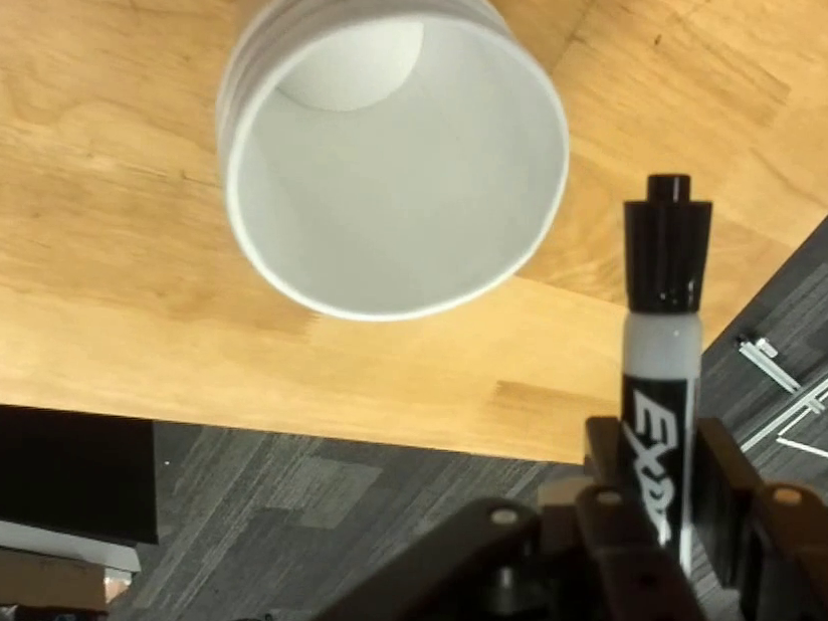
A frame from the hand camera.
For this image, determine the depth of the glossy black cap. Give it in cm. 15.4 cm
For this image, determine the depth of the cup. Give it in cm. 26.7 cm
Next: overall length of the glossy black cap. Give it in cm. 2.9 cm
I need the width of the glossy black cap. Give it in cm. 1.7 cm
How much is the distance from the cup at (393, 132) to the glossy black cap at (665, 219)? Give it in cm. 14.7 cm
